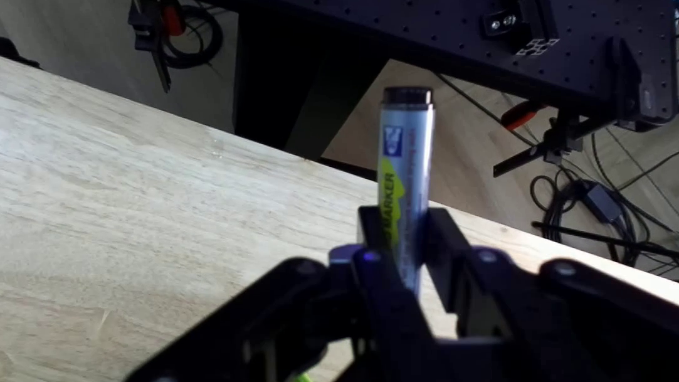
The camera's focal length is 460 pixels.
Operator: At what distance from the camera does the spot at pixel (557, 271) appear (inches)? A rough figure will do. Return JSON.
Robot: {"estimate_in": 5}
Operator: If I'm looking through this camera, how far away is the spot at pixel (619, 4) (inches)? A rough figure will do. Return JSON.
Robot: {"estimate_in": 21}
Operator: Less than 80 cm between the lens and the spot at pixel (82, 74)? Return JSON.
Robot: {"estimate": false}
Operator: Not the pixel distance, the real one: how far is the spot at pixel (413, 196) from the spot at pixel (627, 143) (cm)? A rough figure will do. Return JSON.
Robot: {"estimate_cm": 158}
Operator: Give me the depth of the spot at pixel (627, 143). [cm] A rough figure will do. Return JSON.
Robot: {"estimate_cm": 147}
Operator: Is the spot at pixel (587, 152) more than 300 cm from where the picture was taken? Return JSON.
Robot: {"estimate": false}
